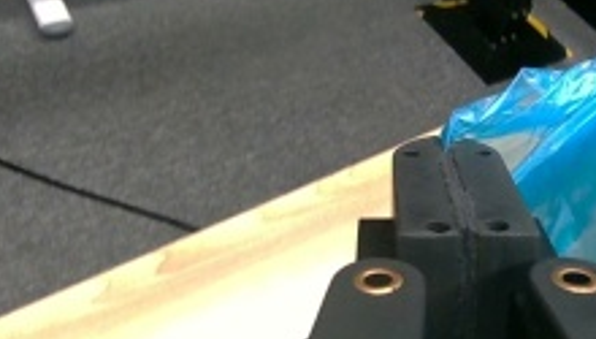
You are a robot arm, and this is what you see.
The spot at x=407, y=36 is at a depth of 152.7 cm.
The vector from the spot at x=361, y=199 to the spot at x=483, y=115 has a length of 26.8 cm.
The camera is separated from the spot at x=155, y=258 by 38.7 cm.
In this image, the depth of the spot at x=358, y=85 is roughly 139.3 cm.
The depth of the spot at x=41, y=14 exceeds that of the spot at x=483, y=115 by 121.1 cm.
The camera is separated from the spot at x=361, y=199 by 42.8 cm.
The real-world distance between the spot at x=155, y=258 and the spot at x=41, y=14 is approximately 116.2 cm.
